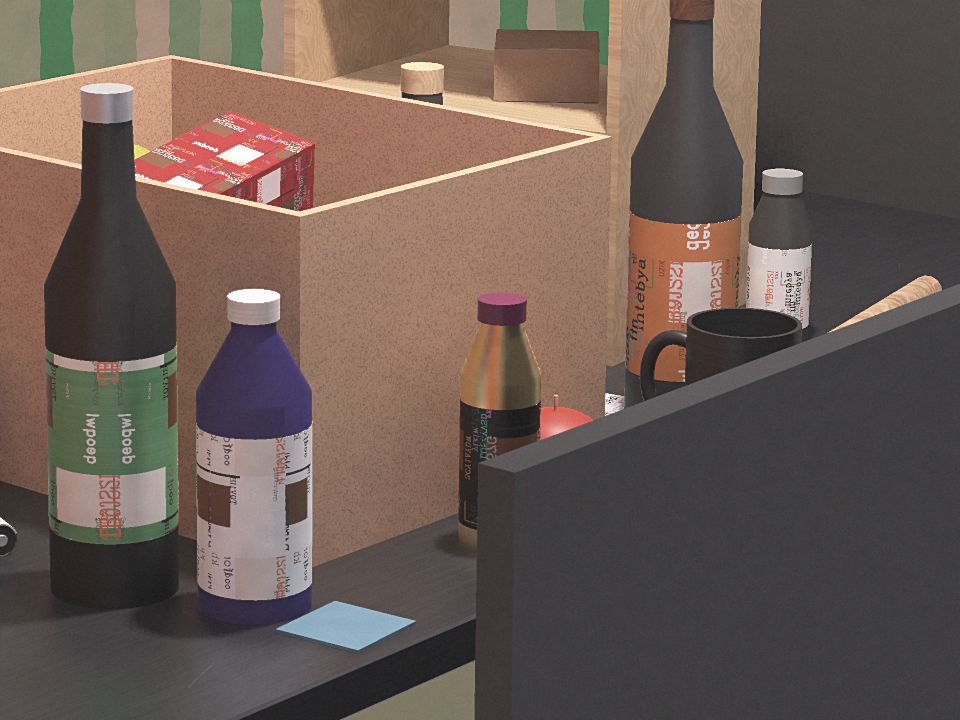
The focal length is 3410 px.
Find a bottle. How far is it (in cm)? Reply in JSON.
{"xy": [495, 398], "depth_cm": 206.1}
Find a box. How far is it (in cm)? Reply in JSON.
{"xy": [546, 66], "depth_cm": 254.2}
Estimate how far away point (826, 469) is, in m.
1.648
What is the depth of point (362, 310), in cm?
205.4
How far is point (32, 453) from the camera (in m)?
2.190
